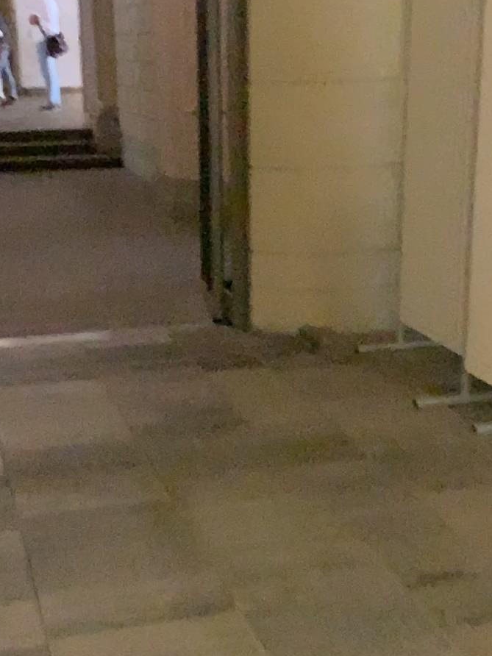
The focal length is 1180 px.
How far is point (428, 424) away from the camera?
4.46 metres

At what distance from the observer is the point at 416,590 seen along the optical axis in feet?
10.3

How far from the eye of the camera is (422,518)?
3.62 meters

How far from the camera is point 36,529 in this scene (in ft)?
11.7

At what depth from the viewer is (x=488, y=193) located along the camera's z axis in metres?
4.44

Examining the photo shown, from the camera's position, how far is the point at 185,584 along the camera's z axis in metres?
3.20

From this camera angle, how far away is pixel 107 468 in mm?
4055

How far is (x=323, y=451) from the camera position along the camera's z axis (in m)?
4.19

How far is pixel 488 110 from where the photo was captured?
4.37 metres
